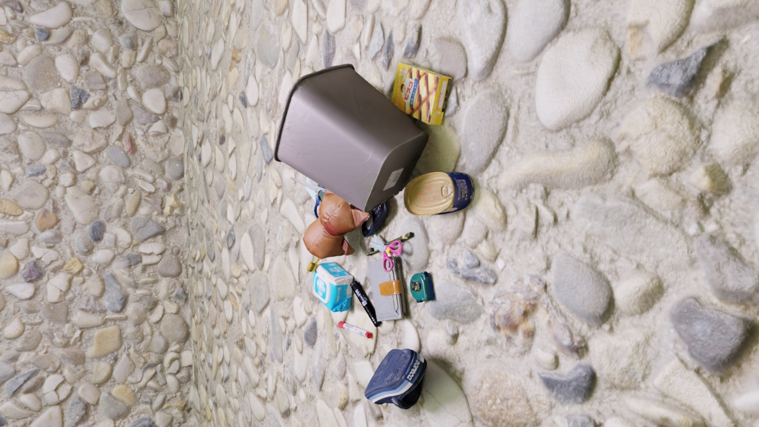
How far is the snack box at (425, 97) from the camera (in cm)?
101.6
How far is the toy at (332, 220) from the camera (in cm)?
123.0
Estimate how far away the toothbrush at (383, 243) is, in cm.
115.3
